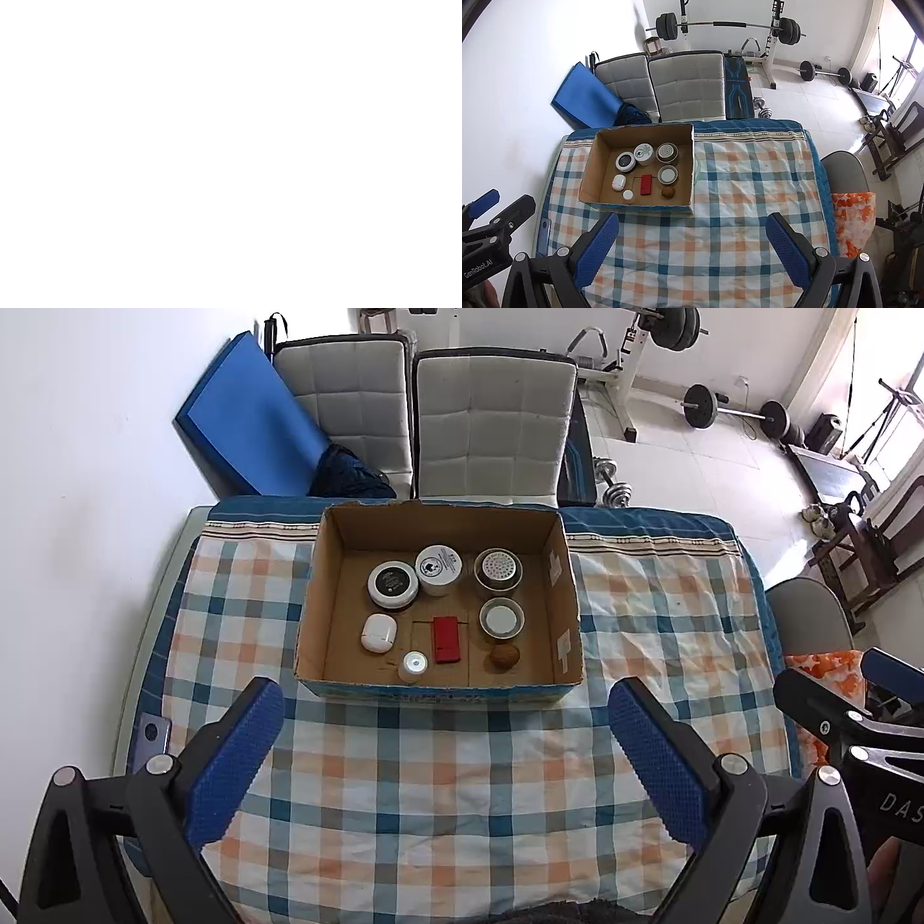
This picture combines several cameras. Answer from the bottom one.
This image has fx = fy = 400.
> I'd like to know the width of the white-lidded tub seen at x=438, y=568. (Unit: inches) A rough figure will do. Return JSON.
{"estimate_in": 3}
> Any idea how far the perforated tin seen at x=499, y=568 is from the white case seen at x=378, y=634? (Unit: inches) A rough figure will do. Return JSON.
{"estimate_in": 8}
